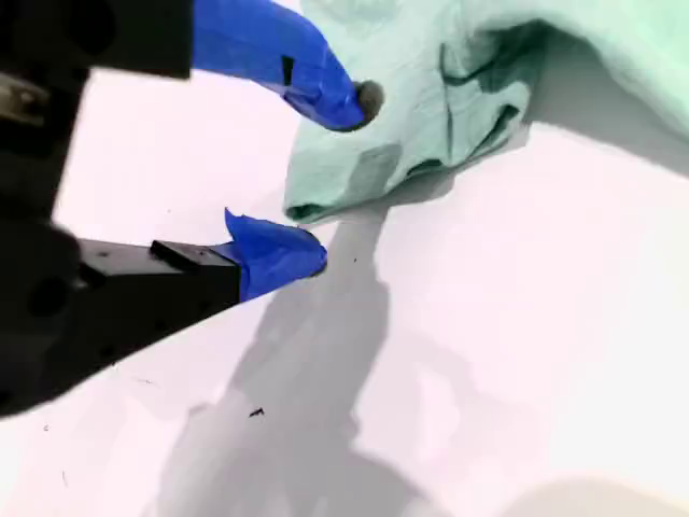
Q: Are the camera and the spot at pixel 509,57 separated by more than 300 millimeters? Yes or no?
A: No
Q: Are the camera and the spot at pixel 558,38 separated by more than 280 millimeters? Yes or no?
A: No
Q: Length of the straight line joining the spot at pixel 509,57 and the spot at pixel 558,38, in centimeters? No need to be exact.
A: 2 centimeters
